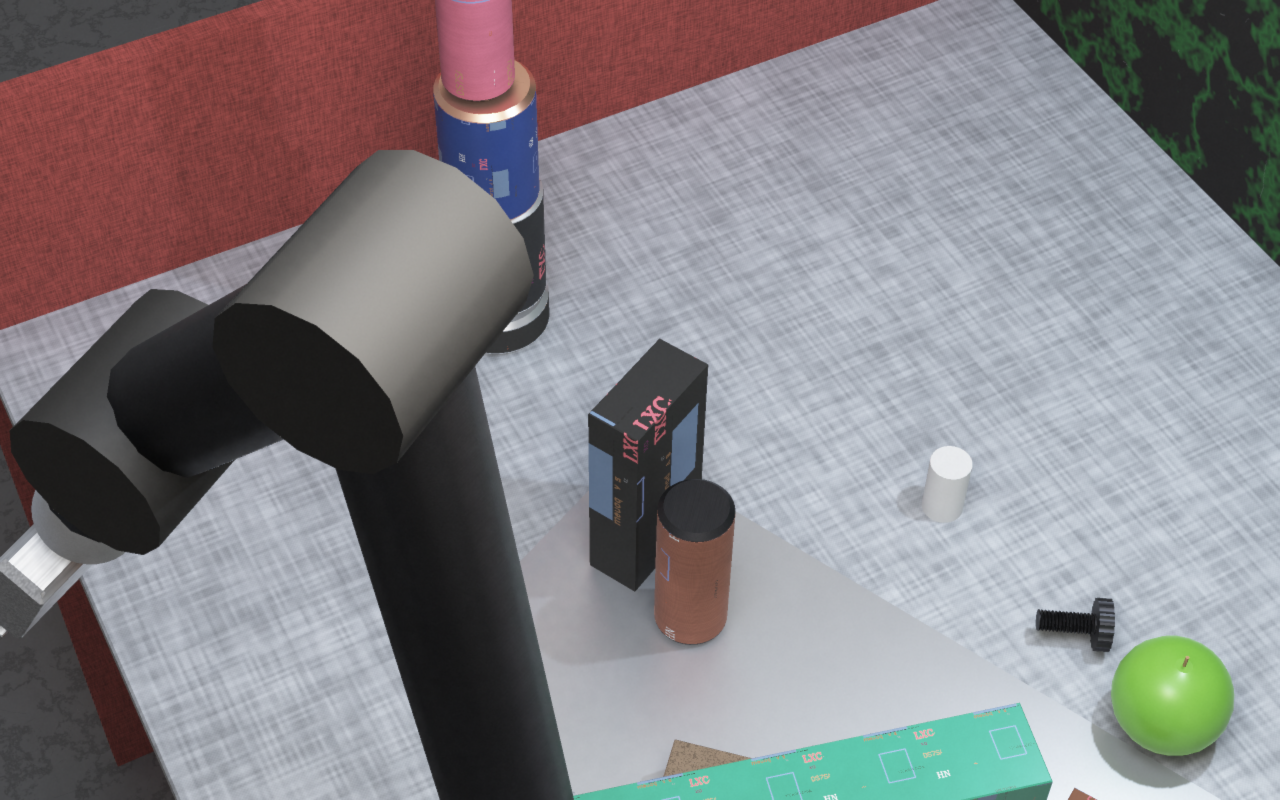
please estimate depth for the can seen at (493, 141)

about 1.5 m

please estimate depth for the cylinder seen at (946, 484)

about 1.5 m

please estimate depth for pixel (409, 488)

about 0.7 m

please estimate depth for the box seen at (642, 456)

about 1.4 m

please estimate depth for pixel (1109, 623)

about 1.5 m

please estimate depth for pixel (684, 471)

about 1.5 m

